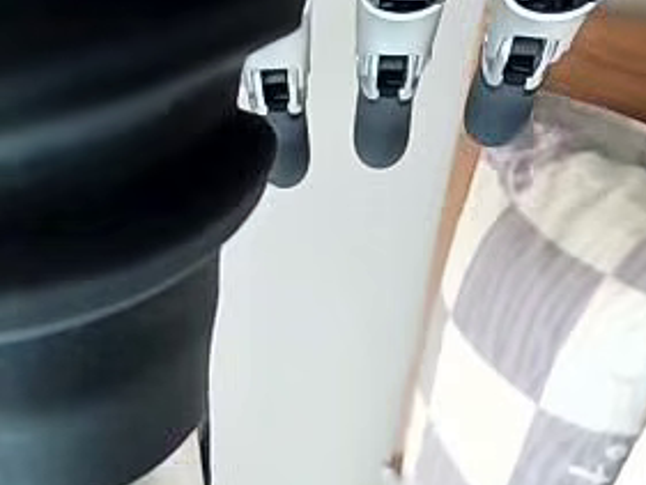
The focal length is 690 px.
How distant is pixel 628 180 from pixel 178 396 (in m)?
0.59

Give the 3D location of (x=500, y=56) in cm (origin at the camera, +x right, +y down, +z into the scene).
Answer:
(3.7, -3.9, 14.4)

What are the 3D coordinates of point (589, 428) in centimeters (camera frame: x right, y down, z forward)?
(20.4, 14.3, 55.2)

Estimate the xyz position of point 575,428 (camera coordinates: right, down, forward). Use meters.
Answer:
(0.201, 0.148, 0.572)

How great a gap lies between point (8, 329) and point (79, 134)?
0.054 ft

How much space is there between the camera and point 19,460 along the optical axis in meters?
0.06

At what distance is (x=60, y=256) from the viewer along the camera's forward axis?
0.05 meters

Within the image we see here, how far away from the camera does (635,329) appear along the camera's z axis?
0.51 meters

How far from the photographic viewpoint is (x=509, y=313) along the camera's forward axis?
0.63m

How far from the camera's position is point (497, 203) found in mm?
649

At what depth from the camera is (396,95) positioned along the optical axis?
0.16m

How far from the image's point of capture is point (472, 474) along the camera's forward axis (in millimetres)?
731

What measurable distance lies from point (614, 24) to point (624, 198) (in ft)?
1.06

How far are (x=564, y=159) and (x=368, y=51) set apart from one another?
20.68 inches

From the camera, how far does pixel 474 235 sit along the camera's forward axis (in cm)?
66.5

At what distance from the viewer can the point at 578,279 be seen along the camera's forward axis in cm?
57.2

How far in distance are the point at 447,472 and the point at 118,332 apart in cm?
75.8
